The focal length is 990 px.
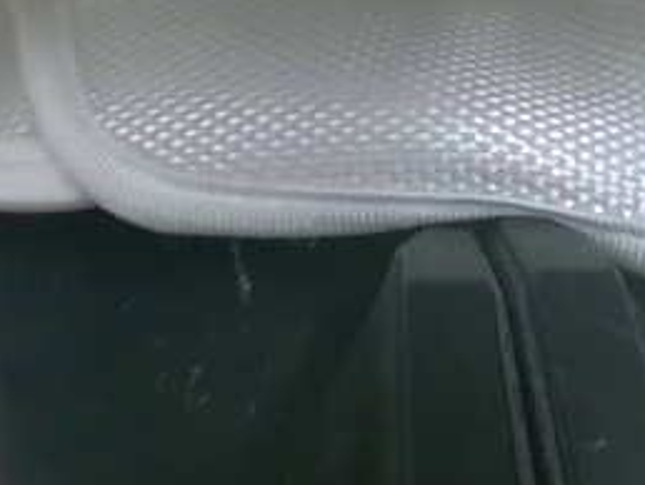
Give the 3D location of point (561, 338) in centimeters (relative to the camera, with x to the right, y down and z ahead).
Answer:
(1.6, 0.7, 6.6)

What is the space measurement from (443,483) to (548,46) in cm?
5.6

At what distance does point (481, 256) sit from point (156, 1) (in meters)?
0.054

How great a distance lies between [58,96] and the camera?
109 mm

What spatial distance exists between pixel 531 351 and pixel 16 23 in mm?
78

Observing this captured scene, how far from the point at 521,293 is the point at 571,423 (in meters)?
0.013

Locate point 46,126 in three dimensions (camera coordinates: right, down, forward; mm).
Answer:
(-30, -13, 108)

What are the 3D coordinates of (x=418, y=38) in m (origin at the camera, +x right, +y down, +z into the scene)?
(0.010, -0.021, 0.102)

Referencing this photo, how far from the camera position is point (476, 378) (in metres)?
0.063

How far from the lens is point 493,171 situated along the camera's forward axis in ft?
0.292

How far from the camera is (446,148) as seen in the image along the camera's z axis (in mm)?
92

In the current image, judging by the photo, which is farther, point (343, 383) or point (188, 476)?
point (188, 476)

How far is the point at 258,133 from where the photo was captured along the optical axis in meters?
0.098

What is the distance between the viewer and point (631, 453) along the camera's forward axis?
60 millimetres

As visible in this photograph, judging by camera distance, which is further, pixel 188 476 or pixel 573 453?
pixel 188 476

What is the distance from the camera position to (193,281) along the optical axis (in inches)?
4.06

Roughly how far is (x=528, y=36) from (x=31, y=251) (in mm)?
59

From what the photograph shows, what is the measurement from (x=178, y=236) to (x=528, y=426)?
5.2cm

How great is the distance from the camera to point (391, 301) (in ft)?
0.235

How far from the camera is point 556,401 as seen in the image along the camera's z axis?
62 millimetres
